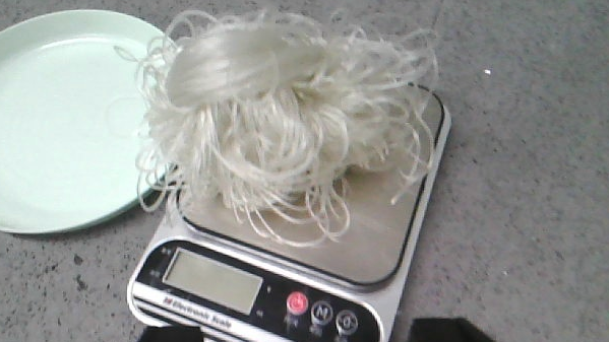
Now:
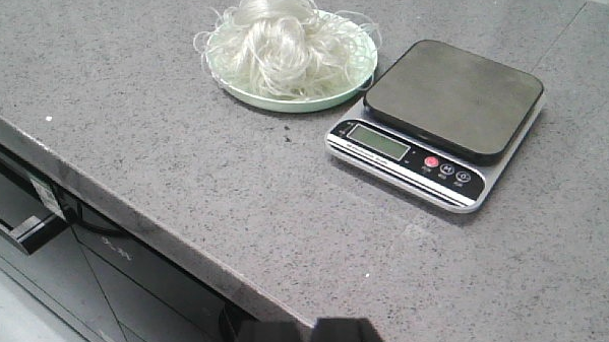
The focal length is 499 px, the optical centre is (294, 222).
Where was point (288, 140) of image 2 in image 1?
[82, 286]
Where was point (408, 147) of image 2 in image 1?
[259, 280]
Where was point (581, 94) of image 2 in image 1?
[499, 77]
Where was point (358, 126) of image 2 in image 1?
[179, 253]
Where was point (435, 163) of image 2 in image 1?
[303, 306]
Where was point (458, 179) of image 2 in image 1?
[339, 329]
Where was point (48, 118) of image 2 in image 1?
out of view
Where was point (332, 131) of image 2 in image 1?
[140, 275]
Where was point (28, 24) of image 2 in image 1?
out of view
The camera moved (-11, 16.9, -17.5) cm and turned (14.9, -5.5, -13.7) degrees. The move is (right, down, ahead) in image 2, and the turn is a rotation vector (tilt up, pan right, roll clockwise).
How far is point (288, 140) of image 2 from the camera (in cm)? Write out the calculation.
Match in image 1: (82, 286)
Lens distortion: small
Corrected for the turn = (82, 286) rotated by (-14.9, 5.5, 13.7) degrees = (102, 370)
Disparity in y = 370 - 140 = 230 px
Pixels from centre = 370 - 222 = 148 px
Depth = (focal length * move down - pixels from centre * move ahead) / disparity = (499 * 16.9 - 148 * (-17.5)) / 230 = (8433.1 - (-2590)) / 230 = 11023.1 / 230 = 47.9 cm
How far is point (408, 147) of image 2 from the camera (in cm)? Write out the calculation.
Match in image 1: (259, 280)
Lens distortion: small
Corrected for the turn = (259, 280) rotated by (-14.9, 5.5, 13.7) degrees = (276, 412)
Disparity in y = 412 - 147 = 265 px
Pixels from centre = 412 - 222 = 190 px
Depth = (focal length * move down - pixels from centre * move ahead) / disparity = (499 * 16.9 - 190 * (-17.5)) / 265 = (8433.1 - (-3325)) / 265 = 11758.1 / 265 = 44.4 cm
